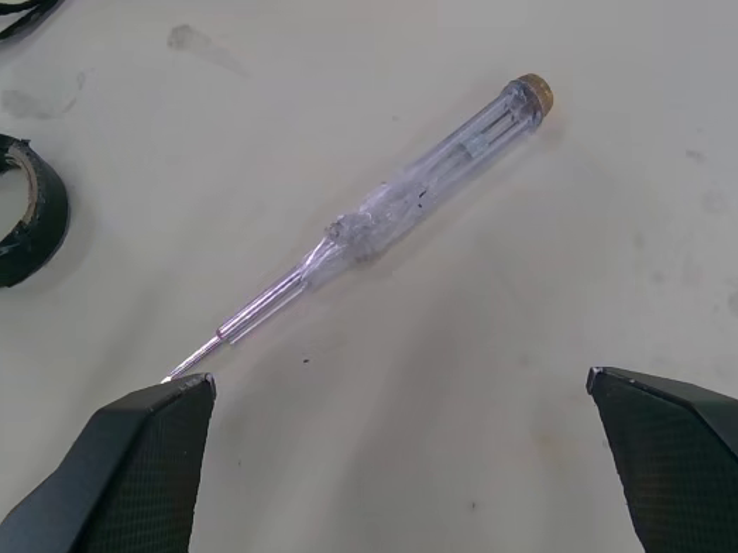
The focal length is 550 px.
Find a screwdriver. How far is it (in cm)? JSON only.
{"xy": [357, 239], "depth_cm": 14.0}
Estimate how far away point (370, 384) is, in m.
0.137
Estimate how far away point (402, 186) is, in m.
0.143
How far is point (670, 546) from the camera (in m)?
0.077
